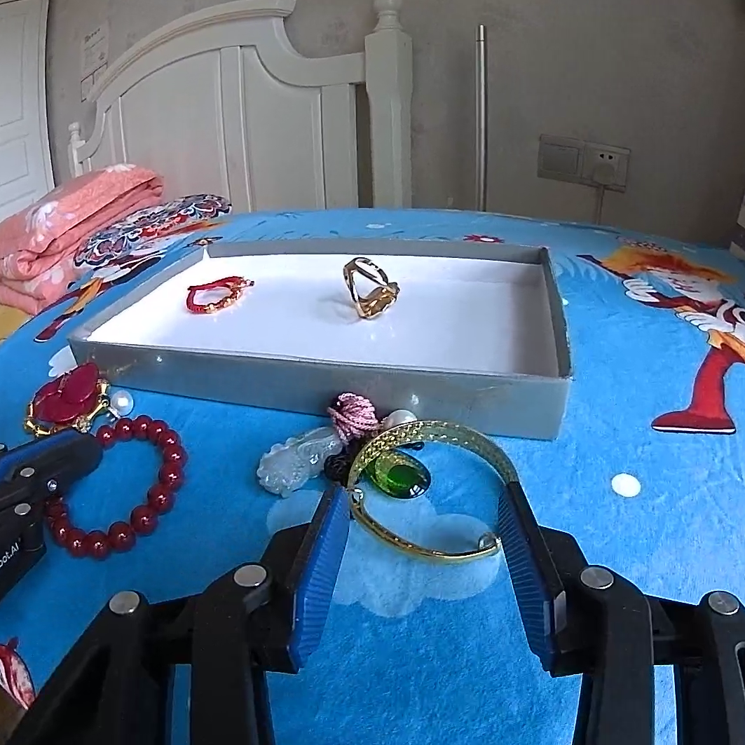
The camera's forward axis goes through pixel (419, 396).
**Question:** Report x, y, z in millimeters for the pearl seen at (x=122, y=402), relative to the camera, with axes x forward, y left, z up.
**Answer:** (191, 161, -7)

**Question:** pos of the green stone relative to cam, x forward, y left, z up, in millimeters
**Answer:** (158, 9, -32)

